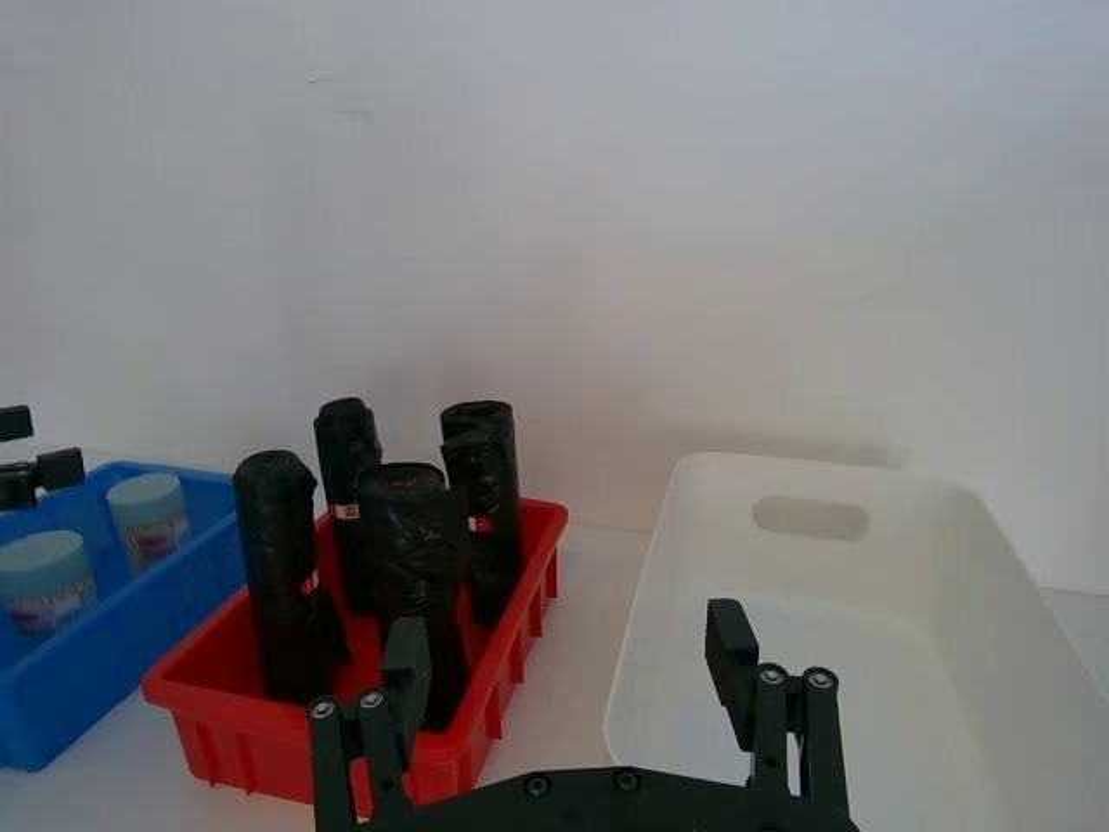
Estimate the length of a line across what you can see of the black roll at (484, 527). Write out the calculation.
Real span ≈ 15.7 cm
Opposite edges: (475, 403), (492, 624)
Span in the image = √((492 − 475)² + (624 − 403)²) = 222 px
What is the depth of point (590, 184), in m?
0.516
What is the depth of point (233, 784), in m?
0.368
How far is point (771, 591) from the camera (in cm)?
50.6
